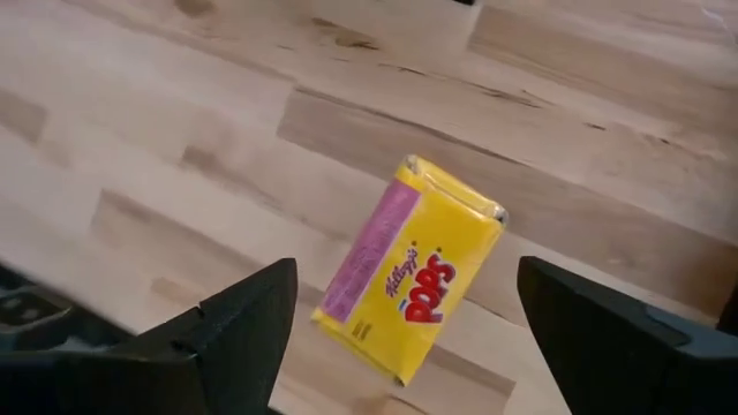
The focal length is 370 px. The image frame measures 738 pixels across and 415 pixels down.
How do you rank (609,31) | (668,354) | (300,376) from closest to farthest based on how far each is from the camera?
(668,354) → (609,31) → (300,376)

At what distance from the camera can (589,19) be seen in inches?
8.94

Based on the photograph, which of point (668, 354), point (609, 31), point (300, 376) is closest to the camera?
point (668, 354)

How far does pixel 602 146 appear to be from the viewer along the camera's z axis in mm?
227

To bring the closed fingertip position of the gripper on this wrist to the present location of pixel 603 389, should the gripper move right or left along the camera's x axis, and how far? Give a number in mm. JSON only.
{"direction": "right", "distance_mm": 34}

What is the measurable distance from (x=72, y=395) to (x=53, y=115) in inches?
14.35

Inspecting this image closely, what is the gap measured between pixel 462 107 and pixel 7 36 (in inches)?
14.73

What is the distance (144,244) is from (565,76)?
322 mm

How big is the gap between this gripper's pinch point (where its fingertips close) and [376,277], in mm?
24

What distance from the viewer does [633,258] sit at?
0.225m

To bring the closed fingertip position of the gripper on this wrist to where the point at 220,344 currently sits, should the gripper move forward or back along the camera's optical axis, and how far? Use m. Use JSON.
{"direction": "back", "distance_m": 0.045}

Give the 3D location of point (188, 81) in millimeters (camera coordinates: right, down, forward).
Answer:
(-141, -95, 279)

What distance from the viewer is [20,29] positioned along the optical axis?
0.305 metres

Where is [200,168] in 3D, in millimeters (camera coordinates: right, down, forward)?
(-131, -29, 278)

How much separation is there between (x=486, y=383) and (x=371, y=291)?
6.24 inches

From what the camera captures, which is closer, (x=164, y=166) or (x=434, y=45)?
(x=434, y=45)

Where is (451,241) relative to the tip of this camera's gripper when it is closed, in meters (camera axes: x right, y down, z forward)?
(0.015, -0.007, 0.016)

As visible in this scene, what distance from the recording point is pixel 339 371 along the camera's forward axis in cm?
26.1

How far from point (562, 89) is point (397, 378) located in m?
0.197

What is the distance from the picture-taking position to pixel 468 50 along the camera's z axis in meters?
0.241

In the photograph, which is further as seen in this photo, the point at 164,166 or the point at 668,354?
the point at 164,166

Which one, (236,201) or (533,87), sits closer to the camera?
(533,87)

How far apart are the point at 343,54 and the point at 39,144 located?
26.4 cm

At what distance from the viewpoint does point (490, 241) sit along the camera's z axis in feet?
0.409

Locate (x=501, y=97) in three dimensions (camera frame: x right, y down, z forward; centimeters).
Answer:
(7.9, -7.1, 23.8)

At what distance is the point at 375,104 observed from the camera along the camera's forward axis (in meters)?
0.253

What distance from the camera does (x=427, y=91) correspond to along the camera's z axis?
24.6 cm
